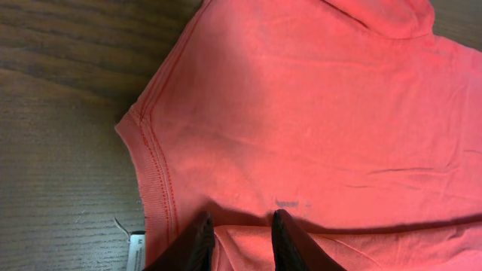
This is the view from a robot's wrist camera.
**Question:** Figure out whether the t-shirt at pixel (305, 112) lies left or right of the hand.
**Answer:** right

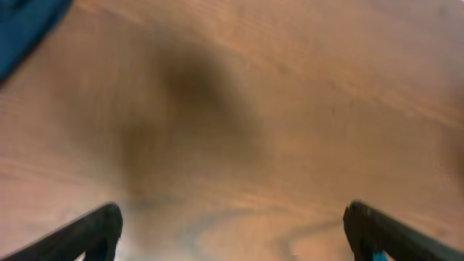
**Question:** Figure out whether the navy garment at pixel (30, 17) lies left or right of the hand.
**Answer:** left

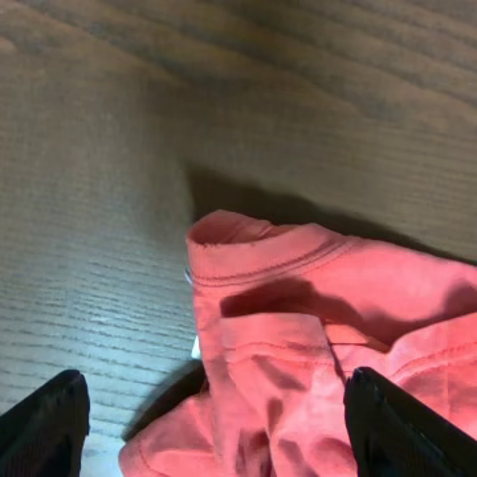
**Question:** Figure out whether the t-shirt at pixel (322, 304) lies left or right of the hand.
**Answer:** right

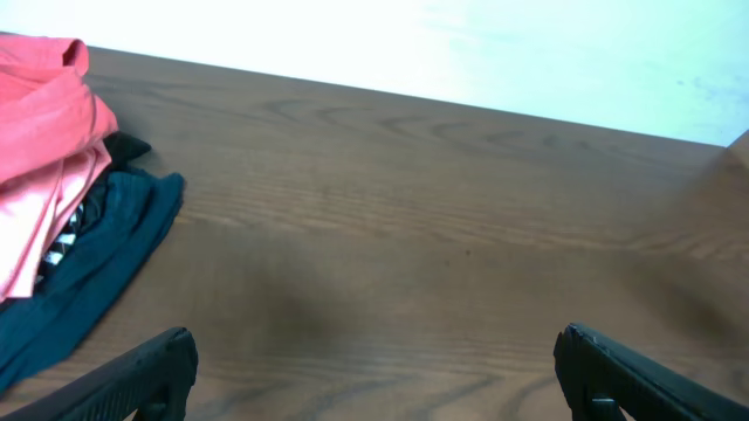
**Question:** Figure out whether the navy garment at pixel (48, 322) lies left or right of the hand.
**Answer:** left

